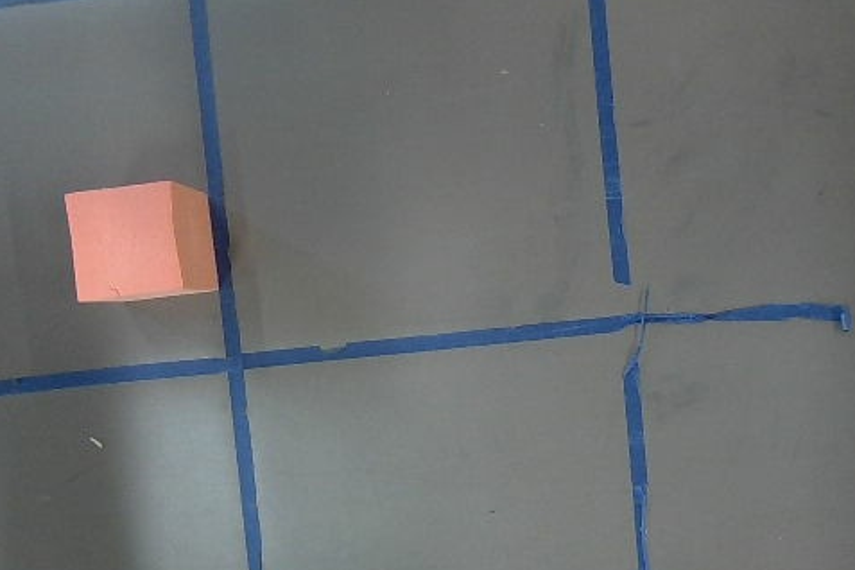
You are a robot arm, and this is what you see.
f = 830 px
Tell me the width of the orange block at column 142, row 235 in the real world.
3.0 inches
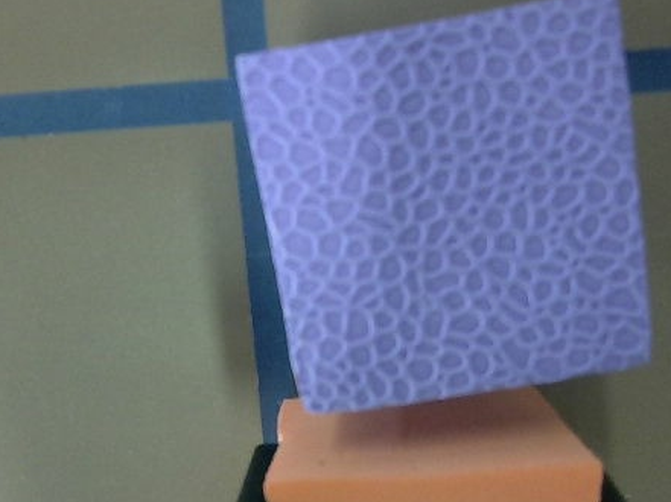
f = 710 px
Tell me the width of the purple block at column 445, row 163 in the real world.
2.3 inches
